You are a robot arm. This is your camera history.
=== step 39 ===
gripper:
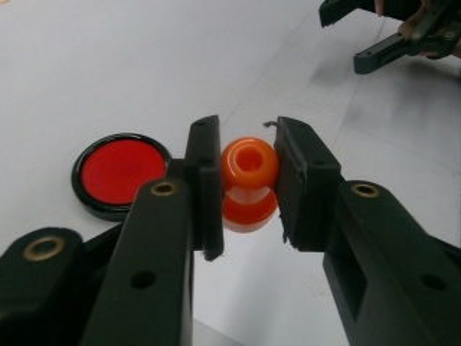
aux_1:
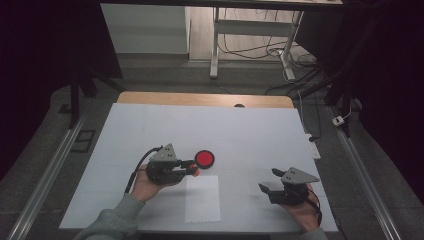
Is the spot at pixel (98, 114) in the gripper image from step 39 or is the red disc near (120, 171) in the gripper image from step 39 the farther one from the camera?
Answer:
The spot at pixel (98, 114) in the gripper image from step 39.
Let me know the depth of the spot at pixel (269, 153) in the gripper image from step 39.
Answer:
4.1 inches.
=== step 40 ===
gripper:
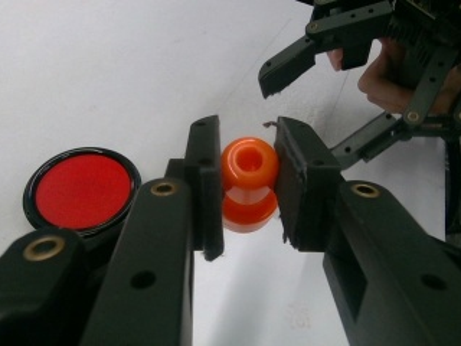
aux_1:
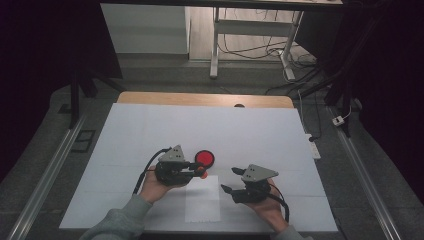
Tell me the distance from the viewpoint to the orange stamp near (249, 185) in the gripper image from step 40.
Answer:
4.1 inches.
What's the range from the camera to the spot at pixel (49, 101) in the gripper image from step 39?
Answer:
10.2 inches.
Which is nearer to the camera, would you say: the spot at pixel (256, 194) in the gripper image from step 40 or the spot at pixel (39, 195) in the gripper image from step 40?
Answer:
The spot at pixel (256, 194) in the gripper image from step 40.
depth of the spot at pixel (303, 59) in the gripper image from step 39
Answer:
13.5 inches.
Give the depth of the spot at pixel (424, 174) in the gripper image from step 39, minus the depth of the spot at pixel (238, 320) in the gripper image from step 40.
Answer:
3.6 inches.
